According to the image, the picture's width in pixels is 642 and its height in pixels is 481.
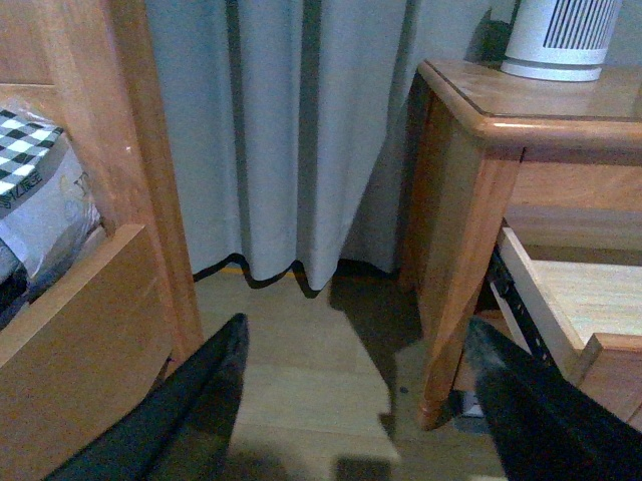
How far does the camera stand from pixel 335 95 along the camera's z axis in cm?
65.8

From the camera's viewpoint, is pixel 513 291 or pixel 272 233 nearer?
pixel 513 291

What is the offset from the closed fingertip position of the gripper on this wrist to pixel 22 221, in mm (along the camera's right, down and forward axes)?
(-219, -39, 178)

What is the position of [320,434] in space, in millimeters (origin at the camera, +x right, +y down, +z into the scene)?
(0, 294, 623)

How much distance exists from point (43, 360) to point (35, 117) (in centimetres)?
22.2

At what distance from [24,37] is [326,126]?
432 mm

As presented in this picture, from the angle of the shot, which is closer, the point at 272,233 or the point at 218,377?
the point at 218,377

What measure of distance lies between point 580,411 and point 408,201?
77.5 cm

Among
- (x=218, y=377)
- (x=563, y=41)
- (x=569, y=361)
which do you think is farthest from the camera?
(x=563, y=41)

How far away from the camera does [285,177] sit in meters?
0.766

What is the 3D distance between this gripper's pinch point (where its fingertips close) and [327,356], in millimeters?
681

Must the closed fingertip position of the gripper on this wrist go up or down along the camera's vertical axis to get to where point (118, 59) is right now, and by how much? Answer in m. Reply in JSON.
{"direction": "up", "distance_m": 0.172}

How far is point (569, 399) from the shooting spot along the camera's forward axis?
0.070 m

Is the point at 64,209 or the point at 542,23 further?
the point at 542,23

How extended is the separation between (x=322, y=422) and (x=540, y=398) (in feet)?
2.050

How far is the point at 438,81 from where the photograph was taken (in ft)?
1.679

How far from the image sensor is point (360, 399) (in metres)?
0.678

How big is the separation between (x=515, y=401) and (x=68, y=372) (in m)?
0.312

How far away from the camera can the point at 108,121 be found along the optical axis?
1.137 ft

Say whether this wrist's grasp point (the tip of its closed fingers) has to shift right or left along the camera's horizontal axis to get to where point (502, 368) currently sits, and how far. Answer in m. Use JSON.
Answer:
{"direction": "right", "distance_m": 0.029}

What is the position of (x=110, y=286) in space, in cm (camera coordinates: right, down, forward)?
(-18.3, 3.5, 34.6)

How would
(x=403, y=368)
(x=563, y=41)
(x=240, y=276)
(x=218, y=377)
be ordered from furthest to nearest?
1. (x=240, y=276)
2. (x=403, y=368)
3. (x=563, y=41)
4. (x=218, y=377)

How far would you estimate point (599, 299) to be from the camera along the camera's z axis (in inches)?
15.75

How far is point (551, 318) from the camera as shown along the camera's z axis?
12.23 inches

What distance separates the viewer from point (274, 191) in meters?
0.772

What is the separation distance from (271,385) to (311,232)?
306 mm

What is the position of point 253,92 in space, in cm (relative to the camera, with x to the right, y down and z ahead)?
(-11.2, -25.7, 66.6)
